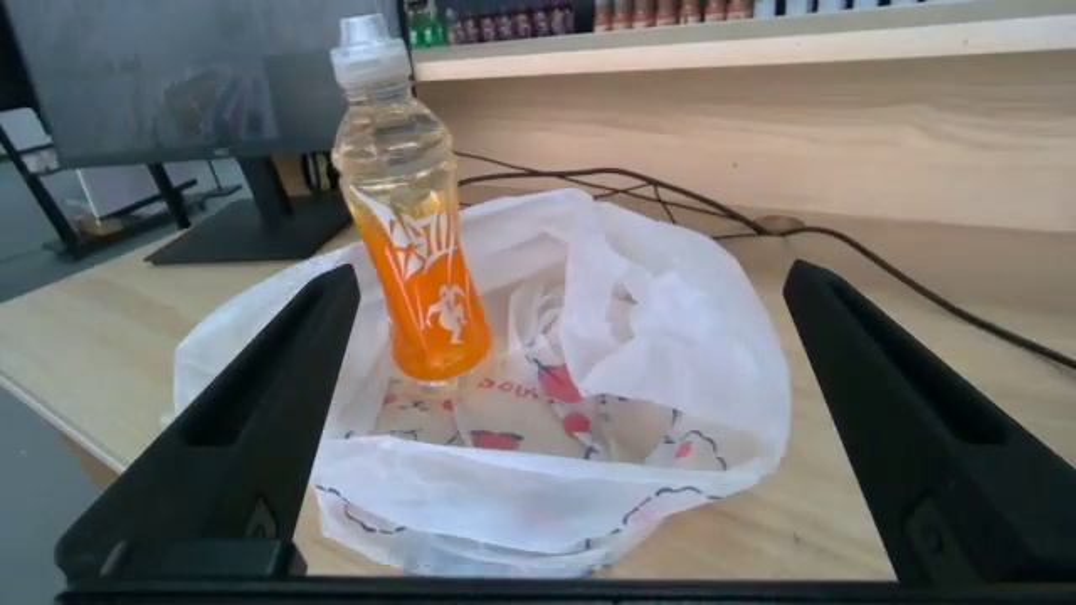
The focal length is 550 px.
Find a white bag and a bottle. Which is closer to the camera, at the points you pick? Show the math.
White bag: pixel (617, 426), depth ≈ 32.3 cm
Bottle: pixel (394, 158), depth ≈ 29.2 cm
Compare the depths: 29.2 < 32.3
Answer: bottle
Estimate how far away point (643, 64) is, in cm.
44.1
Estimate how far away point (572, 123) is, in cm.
61.8
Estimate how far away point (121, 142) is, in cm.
65.0
